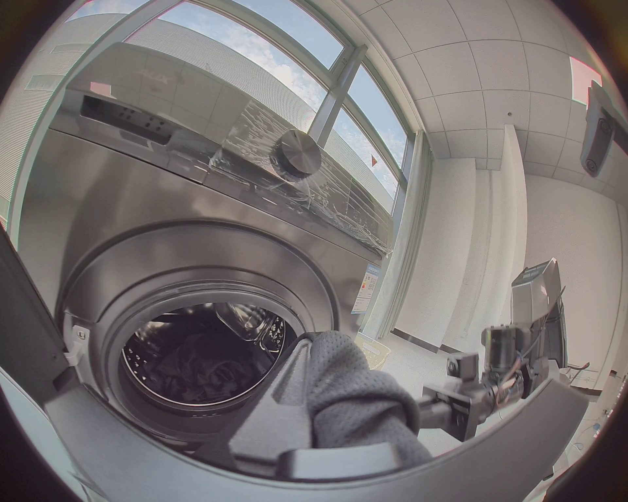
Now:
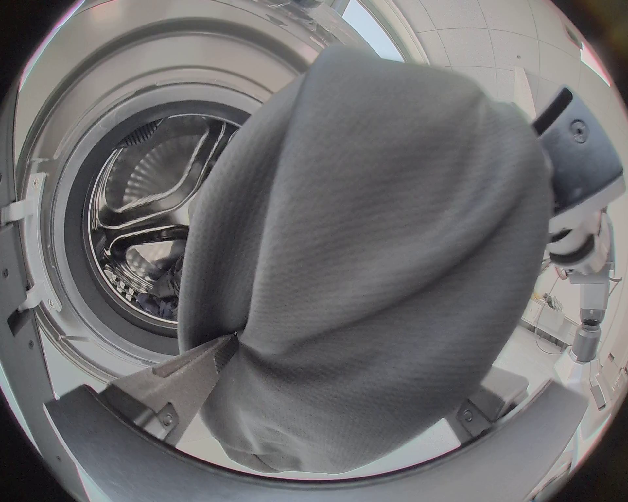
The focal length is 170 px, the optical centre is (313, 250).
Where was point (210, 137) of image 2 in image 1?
hidden
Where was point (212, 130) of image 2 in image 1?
hidden
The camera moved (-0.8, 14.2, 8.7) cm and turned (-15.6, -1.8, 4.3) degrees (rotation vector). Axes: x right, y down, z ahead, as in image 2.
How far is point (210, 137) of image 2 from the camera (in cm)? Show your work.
Match in image 1: hidden, so can't triangulate
Estimated depth: about 31.6 cm
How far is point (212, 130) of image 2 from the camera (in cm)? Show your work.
Match in image 1: hidden, so can't triangulate
Estimated depth: about 31.3 cm
